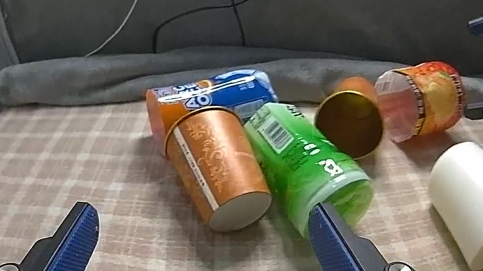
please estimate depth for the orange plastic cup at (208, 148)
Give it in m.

approximately 0.241 meters

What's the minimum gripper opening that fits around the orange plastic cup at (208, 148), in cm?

approximately 5.8 centimeters

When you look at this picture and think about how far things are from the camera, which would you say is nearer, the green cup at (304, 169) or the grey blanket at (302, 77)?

the green cup

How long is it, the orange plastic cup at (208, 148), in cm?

approximately 10.0 centimeters

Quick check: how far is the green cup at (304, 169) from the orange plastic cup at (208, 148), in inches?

approximately 2.9 inches

